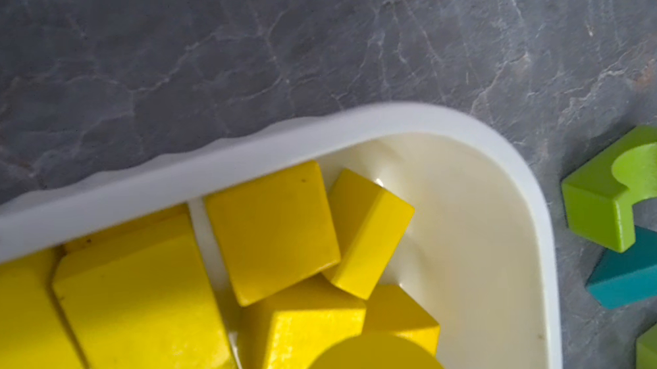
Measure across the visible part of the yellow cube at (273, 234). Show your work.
Real size ≈ 2.9 cm
Edge pixels: (221, 253), (330, 215)
Size in pixels = √((330 − 221)² + (253 − 215)²) = 115 px
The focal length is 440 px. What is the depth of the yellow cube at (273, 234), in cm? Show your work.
Distance from the camera = focal length × real size / size in pixels = 440 × 2.9 / 115 = 11.1 cm
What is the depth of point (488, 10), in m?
0.17
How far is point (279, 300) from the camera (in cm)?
12.3
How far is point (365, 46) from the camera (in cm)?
15.2
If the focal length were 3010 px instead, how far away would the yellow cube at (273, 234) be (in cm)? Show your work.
Distance from the camera = focal length × real size / size in pixels = 3010 × 2.9 / 115 = 75.9 cm
